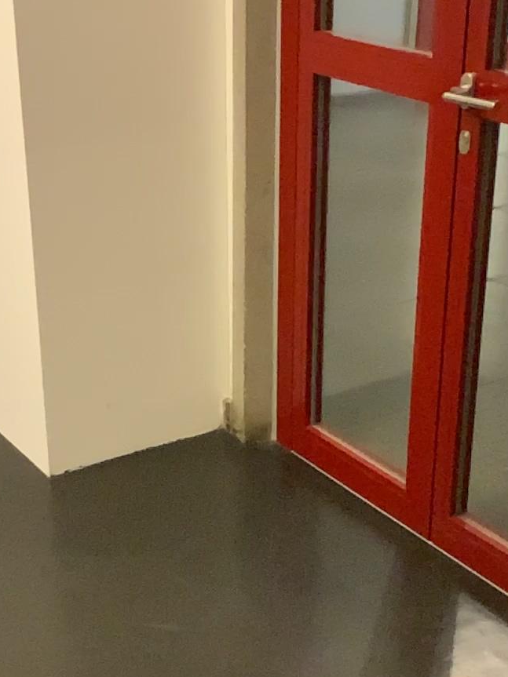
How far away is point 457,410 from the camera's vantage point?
2737 millimetres

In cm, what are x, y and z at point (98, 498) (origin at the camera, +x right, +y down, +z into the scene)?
(-39, 40, 309)

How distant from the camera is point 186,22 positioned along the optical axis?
9.85 feet

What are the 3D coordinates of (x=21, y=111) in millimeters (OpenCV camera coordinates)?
(-514, -505, 2789)

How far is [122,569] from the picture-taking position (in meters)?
2.79

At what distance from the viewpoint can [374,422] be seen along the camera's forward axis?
11.8 ft

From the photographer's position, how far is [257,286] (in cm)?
324

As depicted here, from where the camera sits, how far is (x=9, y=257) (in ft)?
10.3

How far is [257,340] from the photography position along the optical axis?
130 inches

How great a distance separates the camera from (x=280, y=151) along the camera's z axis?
2994 millimetres

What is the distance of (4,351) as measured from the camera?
10.9 feet

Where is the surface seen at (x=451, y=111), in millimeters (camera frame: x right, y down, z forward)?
(390, -450, 2468)
